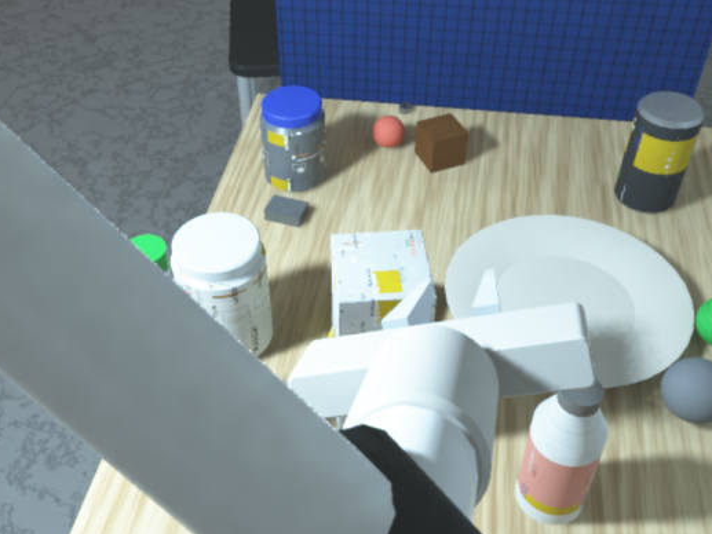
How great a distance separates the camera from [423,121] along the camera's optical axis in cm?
101.6

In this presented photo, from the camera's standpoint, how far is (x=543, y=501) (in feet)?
2.206

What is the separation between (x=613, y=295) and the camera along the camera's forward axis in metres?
0.870

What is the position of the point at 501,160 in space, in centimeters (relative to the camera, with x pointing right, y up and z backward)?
(17.6, 12.9, -103.7)

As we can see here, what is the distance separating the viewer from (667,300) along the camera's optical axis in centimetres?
85.3

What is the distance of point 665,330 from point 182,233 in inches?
18.22

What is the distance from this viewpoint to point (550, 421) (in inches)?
24.66

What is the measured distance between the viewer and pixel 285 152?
0.945 meters

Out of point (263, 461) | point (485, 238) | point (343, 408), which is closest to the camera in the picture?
point (263, 461)

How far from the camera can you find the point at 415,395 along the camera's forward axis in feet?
1.049

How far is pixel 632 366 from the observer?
79.1 cm

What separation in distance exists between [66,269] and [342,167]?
0.834 metres

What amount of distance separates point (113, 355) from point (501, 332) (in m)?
0.235

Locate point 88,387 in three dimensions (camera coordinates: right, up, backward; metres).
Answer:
(-0.067, -0.030, -0.208)

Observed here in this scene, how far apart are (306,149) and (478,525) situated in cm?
45.2

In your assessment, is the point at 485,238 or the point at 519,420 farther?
the point at 485,238
